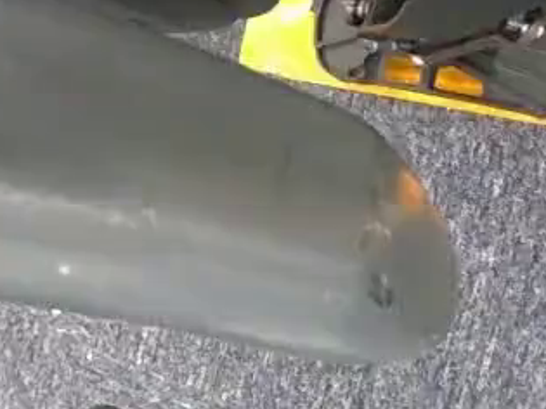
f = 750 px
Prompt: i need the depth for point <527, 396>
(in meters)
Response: 0.587 meters

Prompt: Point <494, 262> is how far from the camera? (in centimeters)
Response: 60.0 centimeters

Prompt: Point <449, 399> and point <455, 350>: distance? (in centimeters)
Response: 4.0 centimeters

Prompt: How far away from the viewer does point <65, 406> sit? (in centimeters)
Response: 76.8 centimeters

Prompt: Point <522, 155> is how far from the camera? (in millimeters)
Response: 595 millimeters

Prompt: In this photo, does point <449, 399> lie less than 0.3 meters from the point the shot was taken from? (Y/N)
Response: N

